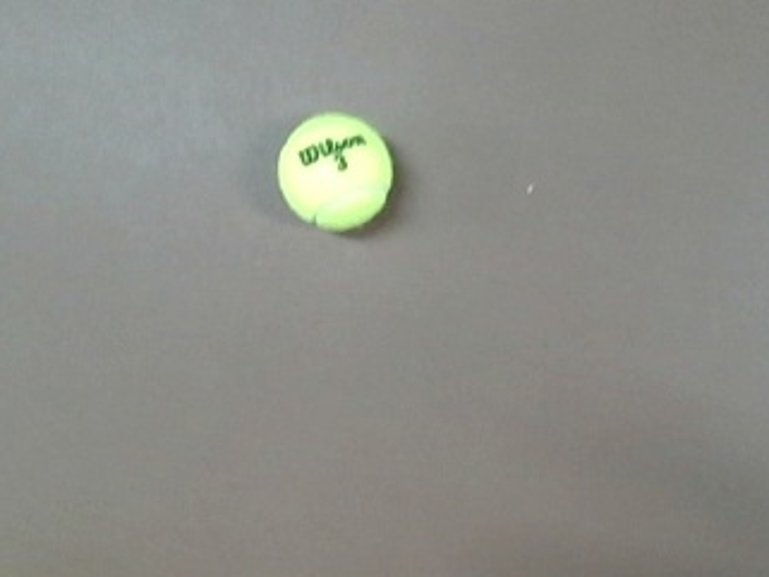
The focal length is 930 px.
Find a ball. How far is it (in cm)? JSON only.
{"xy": [334, 159], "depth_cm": 53.8}
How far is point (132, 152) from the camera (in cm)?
60.0
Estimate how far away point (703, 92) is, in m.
0.591
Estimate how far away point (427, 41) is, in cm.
58.8
